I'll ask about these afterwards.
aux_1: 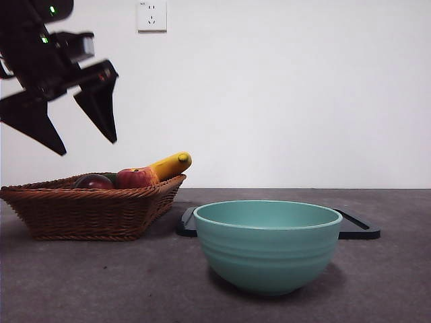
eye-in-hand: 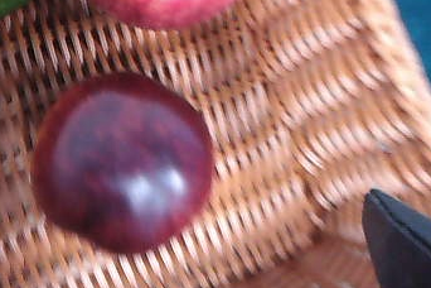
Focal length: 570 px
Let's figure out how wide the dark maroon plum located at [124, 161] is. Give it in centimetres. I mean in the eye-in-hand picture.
5.7
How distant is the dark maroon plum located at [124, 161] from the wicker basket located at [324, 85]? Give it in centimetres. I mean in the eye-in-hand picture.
9.3
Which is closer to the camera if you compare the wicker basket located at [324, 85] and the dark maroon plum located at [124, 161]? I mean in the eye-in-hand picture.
dark maroon plum
